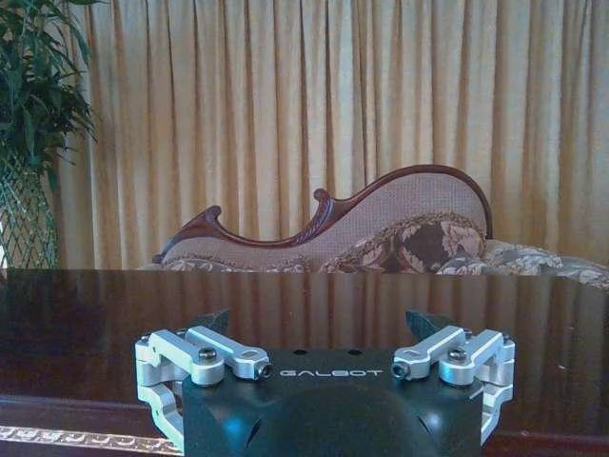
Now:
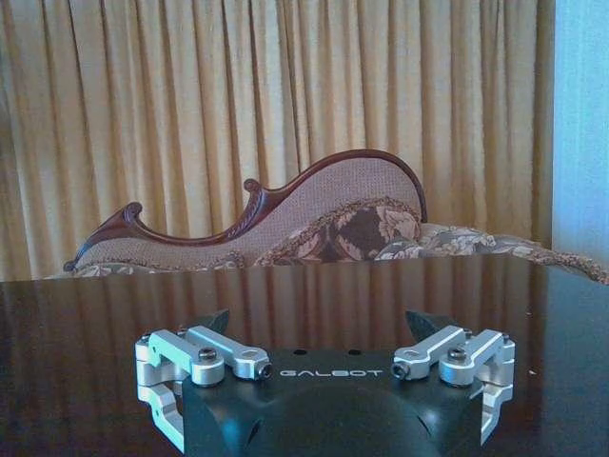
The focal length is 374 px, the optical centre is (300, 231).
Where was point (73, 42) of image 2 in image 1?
[169, 61]
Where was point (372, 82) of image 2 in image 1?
[443, 97]
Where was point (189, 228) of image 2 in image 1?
[260, 231]
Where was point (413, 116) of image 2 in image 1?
[483, 131]
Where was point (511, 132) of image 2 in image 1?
[592, 149]
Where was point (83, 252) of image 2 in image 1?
[169, 248]
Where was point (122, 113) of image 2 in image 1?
[206, 124]
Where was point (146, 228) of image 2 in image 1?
[224, 230]
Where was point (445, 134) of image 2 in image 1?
[517, 150]
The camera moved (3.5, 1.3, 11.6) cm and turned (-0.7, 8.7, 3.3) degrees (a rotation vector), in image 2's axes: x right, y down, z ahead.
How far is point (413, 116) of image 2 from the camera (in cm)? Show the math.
Same point in image 1: (483, 131)
Lens distortion: small
Without the rotation = (483, 131) rotated by (0.7, -8.7, -3.3) degrees = (412, 124)
Shift in y = 124 − 116 = 8 px, too small to triangulate
Depth by eye ≈ 220.5 cm
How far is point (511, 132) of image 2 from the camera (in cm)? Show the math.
Same point in image 1: (592, 149)
Lens distortion: small
Without the rotation = (592, 149) rotated by (0.7, -8.7, -3.3) degrees = (506, 139)
Shift in y = 139 − 132 = 7 px, too small to triangulate
Depth by eye ≈ 225.4 cm
